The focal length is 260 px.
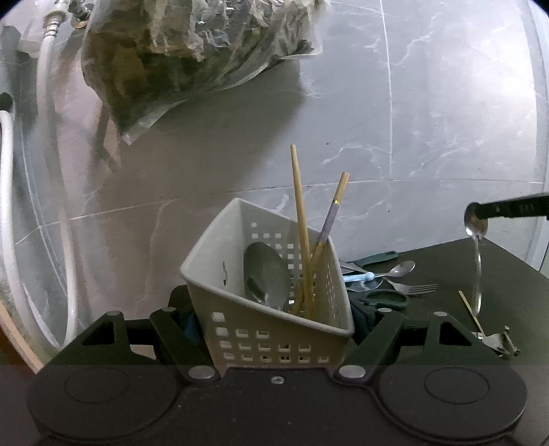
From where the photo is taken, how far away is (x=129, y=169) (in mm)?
310

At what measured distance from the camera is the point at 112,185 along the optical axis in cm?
31.1

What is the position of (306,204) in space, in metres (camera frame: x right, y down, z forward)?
(0.043, -0.044, 0.381)

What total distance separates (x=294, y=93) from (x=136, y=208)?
27.7cm

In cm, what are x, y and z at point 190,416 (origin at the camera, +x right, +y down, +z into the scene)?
(-1.8, 3.8, 4.1)

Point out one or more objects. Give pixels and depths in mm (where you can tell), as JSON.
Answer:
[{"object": "thin metal spoon", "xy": [477, 270]}, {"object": "dark table", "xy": [507, 274]}, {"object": "fork", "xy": [415, 289], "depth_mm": 343}, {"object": "large metal spoon", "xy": [265, 278], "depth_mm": 192}, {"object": "white perforated basket", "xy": [275, 339], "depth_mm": 107}, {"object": "small spoon", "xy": [399, 269], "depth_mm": 385}]

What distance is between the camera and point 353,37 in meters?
0.289

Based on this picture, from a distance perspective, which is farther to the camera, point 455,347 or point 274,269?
point 274,269

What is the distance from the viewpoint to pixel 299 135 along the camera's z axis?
1.113 feet

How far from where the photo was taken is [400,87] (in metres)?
0.332

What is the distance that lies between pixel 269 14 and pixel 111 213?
332 millimetres

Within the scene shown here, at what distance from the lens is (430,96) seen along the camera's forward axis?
34.5cm

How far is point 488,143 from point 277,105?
0.481 meters

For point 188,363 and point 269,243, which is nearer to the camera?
point 188,363

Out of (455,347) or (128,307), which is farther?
(128,307)

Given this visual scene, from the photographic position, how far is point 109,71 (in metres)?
0.139

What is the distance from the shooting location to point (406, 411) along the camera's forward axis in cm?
4.0

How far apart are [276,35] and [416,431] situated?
0.271 metres
